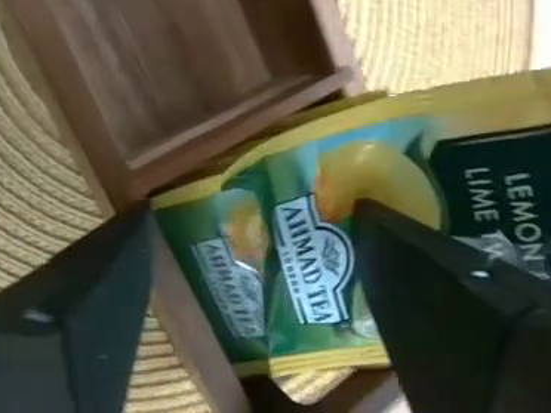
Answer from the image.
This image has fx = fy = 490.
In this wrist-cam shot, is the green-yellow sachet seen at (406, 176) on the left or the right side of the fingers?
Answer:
Right
